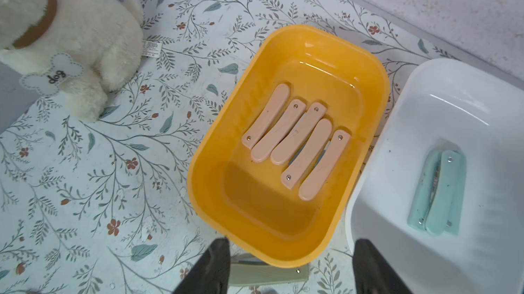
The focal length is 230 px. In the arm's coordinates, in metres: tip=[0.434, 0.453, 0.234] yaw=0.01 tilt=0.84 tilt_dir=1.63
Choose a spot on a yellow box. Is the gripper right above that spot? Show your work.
Yellow box: pixel (278, 226)
Where the gripper would land: (302, 231)
Error right in the picture ≈ -0.029 m
Error up in the picture ≈ 0.005 m
Picture right, in the arm's axes = (cos(yaw), sin(yaw)) = (cos(0.01), sin(0.01)) = (1.000, 0.010)
Picture up, in the arm's axes = (-sin(yaw), cos(yaw)) = (-0.010, 1.000)
Move = error right × picture right + error up × picture up = -0.029 × (1.000, 0.010) + 0.005 × (-0.010, 1.000) = (-0.029, 0.005) m
Goal = tip + move = (0.434, 0.453) + (-0.029, 0.005) = (0.405, 0.458) m
Length of the move = √((-0.029)² + 0.005²) = 0.029 m
Lined up (within 0.02 m)? 0.029 ≥ 0.02, so no
